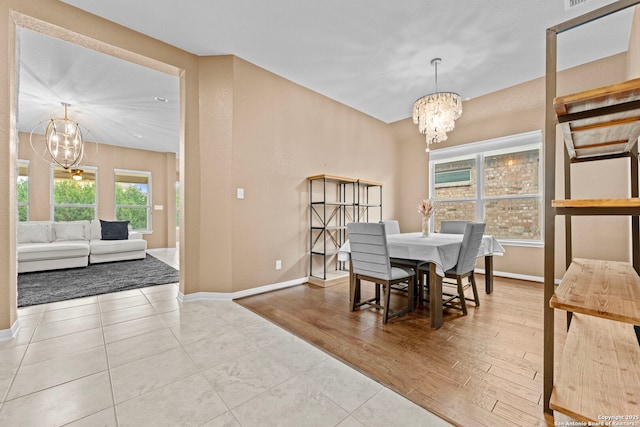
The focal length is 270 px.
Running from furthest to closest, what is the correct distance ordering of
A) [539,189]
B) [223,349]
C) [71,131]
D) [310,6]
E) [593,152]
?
[71,131] > [539,189] > [310,6] > [223,349] > [593,152]

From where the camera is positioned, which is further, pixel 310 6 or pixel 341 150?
pixel 341 150

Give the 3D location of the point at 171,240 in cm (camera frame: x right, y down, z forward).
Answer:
(-408, 74, 748)

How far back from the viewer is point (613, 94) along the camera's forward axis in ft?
2.90

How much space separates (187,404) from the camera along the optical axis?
144 centimetres

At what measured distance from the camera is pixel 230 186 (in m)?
3.21

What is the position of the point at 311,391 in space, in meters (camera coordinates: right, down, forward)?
(-0.05, 1.01, 1.55)

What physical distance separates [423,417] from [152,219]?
25.5 feet

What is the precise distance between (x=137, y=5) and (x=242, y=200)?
2.04 meters

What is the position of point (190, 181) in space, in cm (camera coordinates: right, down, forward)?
(-149, -37, 313)

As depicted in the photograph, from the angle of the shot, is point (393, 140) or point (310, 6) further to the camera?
point (393, 140)

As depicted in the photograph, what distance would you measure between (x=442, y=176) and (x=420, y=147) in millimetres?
730

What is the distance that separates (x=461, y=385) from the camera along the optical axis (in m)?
1.59

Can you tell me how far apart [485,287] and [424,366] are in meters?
2.17

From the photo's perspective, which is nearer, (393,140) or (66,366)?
(66,366)

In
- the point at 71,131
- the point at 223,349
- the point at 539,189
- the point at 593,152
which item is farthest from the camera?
the point at 71,131

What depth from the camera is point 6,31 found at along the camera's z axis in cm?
218

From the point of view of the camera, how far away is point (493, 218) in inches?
179

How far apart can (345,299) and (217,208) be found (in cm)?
185

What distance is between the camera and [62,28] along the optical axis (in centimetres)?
241

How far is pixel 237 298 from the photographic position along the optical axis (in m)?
3.23

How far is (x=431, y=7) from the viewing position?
245 cm

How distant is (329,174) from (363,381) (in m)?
3.13
